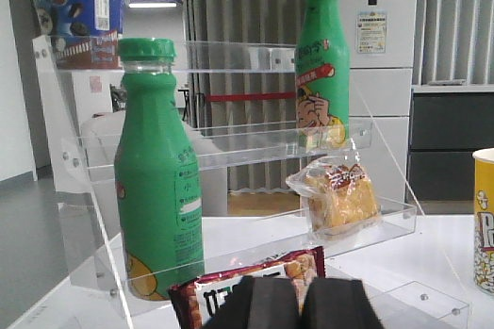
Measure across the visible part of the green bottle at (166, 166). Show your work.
Actual span ≈ 6.2 cm
Edge pixels: (115, 172), (197, 164)
Span in the image = √((197 − 115)² + (172 − 164)²) = 82 px
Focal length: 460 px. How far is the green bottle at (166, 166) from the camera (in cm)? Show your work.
Distance = focal length × actual span ÷ span in the image = 460 × 6.2 ÷ 82 = 34.8 cm
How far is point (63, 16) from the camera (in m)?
0.43
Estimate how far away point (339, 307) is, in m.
0.10
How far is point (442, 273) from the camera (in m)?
0.67
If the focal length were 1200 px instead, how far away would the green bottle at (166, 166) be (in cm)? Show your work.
Distance = focal length × actual span ÷ span in the image = 1200 × 6.2 ÷ 82 = 90.7 cm
